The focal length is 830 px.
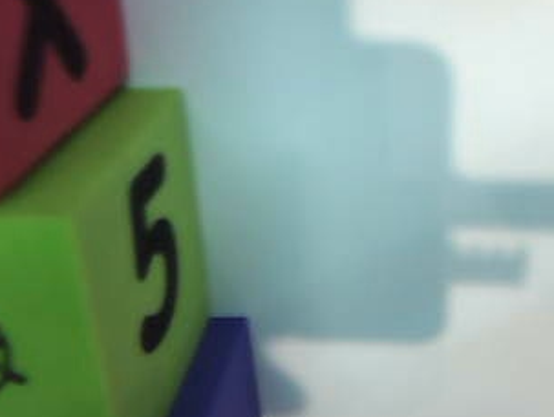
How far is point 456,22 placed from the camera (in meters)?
0.14

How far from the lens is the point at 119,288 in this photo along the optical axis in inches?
5.09

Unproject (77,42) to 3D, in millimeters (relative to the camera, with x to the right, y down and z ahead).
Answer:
(-30, -25, 132)

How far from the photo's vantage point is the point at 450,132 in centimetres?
14.7

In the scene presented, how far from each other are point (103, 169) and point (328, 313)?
64 mm

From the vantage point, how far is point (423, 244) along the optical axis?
160 mm

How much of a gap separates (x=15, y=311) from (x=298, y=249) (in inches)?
2.37

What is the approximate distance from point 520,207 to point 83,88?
7.9 centimetres

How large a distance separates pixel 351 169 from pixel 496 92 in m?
0.03

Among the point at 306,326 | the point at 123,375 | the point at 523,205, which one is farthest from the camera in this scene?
the point at 306,326

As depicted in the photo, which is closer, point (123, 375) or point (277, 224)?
point (123, 375)

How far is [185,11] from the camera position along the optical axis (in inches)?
5.76

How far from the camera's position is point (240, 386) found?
0.561ft

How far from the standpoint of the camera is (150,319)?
14.2 centimetres

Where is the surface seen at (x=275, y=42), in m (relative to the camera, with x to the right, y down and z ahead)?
(0.000, -0.029, 0.146)

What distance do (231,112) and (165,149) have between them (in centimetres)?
1.5

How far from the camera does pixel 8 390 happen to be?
12.6 centimetres

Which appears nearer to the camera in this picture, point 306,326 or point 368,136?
point 368,136

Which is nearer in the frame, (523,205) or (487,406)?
(523,205)

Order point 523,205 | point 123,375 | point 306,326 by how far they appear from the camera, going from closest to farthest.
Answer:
point 123,375 → point 523,205 → point 306,326

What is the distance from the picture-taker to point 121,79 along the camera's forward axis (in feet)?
0.49

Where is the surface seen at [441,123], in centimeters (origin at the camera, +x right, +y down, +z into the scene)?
(2.9, -1.5, 14.7)
